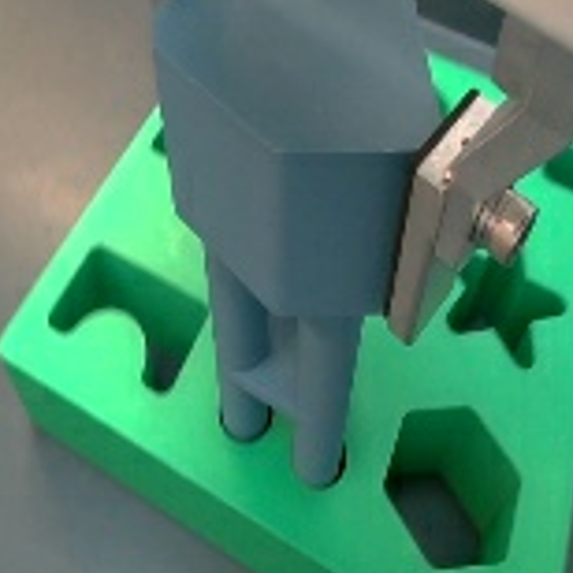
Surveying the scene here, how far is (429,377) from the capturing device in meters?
0.24

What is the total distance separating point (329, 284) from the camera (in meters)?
0.14

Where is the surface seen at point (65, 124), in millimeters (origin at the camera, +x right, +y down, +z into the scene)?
(-143, -78, 373)

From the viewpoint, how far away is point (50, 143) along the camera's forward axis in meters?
0.36

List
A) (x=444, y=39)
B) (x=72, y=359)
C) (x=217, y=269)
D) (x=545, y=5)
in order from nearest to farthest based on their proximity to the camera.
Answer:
(x=545, y=5)
(x=217, y=269)
(x=72, y=359)
(x=444, y=39)

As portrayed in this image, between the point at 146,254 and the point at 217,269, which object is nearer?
the point at 217,269

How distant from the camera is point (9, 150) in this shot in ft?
1.18

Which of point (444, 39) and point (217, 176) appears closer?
point (217, 176)

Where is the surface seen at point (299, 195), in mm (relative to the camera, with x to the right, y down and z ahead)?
(3, -14, 121)

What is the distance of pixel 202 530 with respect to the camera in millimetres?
253

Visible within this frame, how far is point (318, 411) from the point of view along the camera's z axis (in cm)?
18.7

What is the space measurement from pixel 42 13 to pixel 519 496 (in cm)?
39.5

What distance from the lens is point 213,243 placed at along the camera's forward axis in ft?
0.50

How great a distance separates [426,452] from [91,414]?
146mm

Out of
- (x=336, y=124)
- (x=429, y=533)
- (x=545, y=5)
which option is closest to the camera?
(x=545, y=5)

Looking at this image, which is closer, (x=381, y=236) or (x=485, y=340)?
(x=381, y=236)

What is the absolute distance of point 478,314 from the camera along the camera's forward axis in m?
0.32

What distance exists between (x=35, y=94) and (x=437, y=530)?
1.049 ft

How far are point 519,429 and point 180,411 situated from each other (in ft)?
0.45

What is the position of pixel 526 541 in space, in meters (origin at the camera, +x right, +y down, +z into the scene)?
(0.089, 0.071, 0.214)

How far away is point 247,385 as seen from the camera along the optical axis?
0.21m

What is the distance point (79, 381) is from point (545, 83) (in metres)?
0.20

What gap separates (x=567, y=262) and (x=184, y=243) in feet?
0.59
